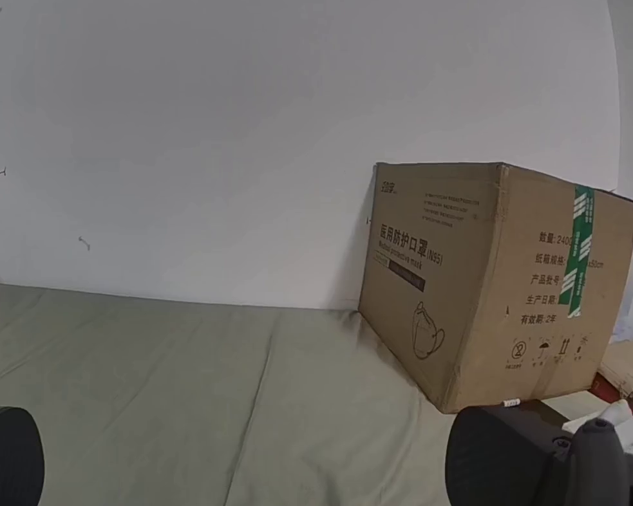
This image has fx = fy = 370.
What's the depth of the point at (x=404, y=149) in this frame?
Somewhere near 1.160 m.

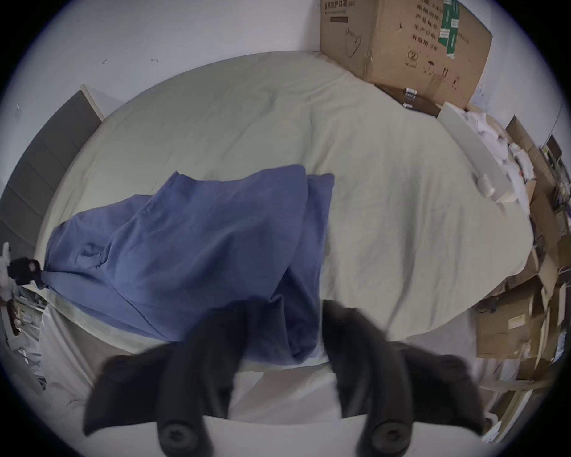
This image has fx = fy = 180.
What's the depth of the point at (x=414, y=164) in this frame?
Somewhere near 0.210 m.

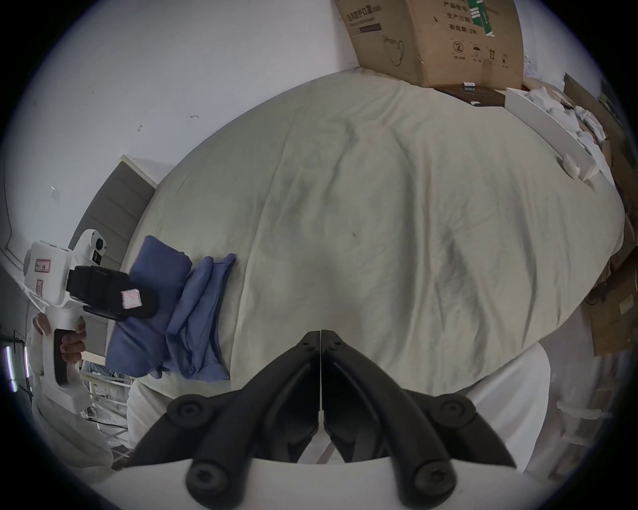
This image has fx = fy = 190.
What's the depth of the point at (x=422, y=171) in this frame?
Somewhere near 0.207 m.

